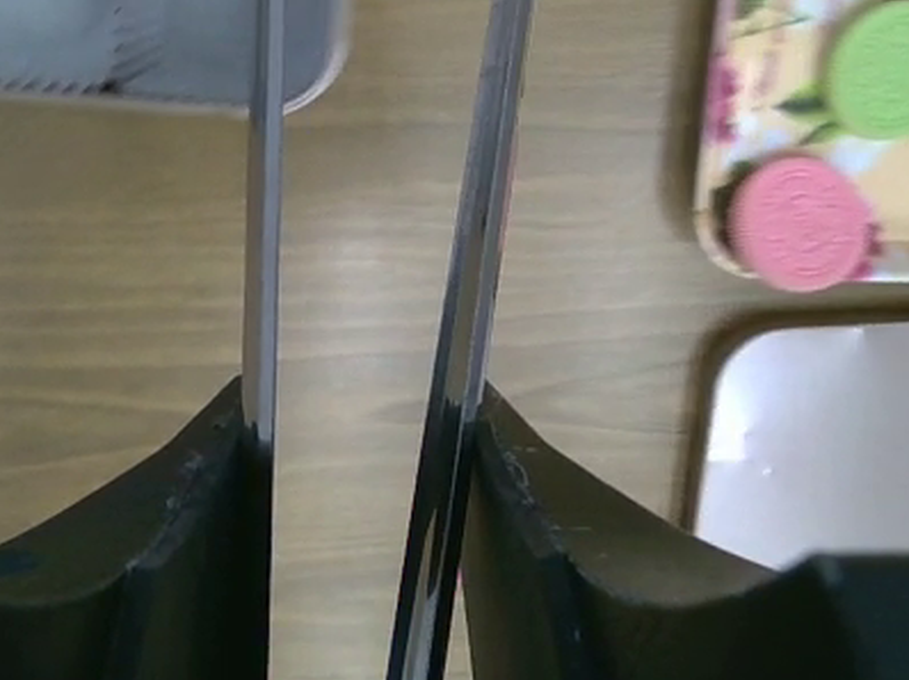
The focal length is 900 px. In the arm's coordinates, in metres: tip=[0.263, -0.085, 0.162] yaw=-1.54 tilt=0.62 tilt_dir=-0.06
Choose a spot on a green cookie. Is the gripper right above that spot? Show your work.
Green cookie: at (896, 65)
Spot straight below the gripper: (333, 219)
Offset right in the image ≈ 0.181 m
Offset up in the image ≈ 0.049 m
Image right, in the arm's axes = (cos(yaw), sin(yaw)) = (cos(-1.54), sin(-1.54)) = (0.031, -1.000)
Image up, in the arm's axes = (-sin(yaw), cos(yaw)) = (1.000, 0.031)
Move = offset right * image right + offset up * image up = 0.181 * (0.031, -1.000) + 0.049 * (1.000, 0.031) = (0.055, -0.179) m
Target = tip + move = (0.263, -0.085) + (0.055, -0.179) = (0.318, -0.264) m
Distance to move = sqrt(0.055^2 + (-0.179)^2) = 0.187 m
Lined up (within 0.02 m)? 0.187 >= 0.02, so no
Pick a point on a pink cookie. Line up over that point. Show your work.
Pink cookie: at (800, 217)
Spot straight below the gripper: (333, 219)
Offset right in the image ≈ 0.152 m
Offset up in the image ≈ 0.001 m
Image right, in the arm's axes = (cos(yaw), sin(yaw)) = (cos(-1.54), sin(-1.54)) = (0.031, -1.000)
Image up, in the arm's axes = (-sin(yaw), cos(yaw)) = (1.000, 0.031)
Move = offset right * image right + offset up * image up = 0.152 * (0.031, -1.000) + 0.001 * (1.000, 0.031) = (0.006, -0.152) m
Target = tip + move = (0.263, -0.085) + (0.006, -0.152) = (0.269, -0.237) m
Distance to move = sqrt(0.006^2 + (-0.152)^2) = 0.152 m
Already lined up (within 0.02 m)? 0.152 >= 0.02, so no
